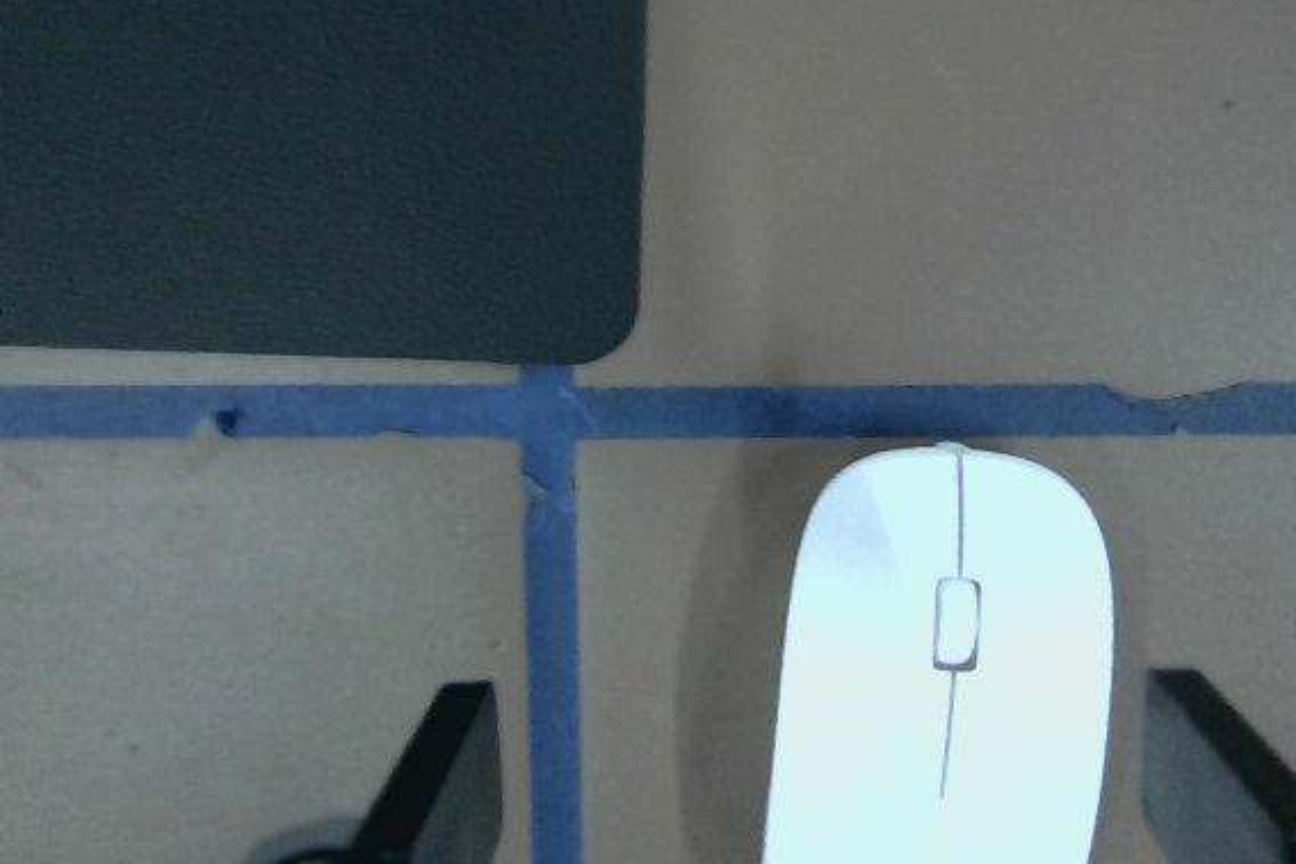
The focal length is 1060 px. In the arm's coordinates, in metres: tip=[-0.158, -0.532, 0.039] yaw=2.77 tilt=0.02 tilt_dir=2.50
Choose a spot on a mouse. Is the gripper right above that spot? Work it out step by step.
Mouse: pixel (950, 614)
Going straight down, the gripper lands at: (802, 638)
Offset right in the picture ≈ 0.025 m
Offset up in the picture ≈ 0.003 m
Picture right, in the arm's axes = (cos(yaw), sin(yaw)) = (cos(2.77), sin(2.77)) = (-0.932, 0.363)
Picture up, in the arm's axes = (-sin(yaw), cos(yaw)) = (-0.363, -0.932)
Move = offset right · picture right + offset up · picture up = 0.025 · (-0.932, 0.363) + 0.003 · (-0.363, -0.932) = (-0.024, 0.006) m
Goal = tip + move = (-0.158, -0.532) + (-0.024, 0.006) = (-0.182, -0.526) m
Length of the move = √((-0.024)² + 0.006²) = 0.025 m
Lined up (within 0.02 m)? 0.025 ≥ 0.02, so no
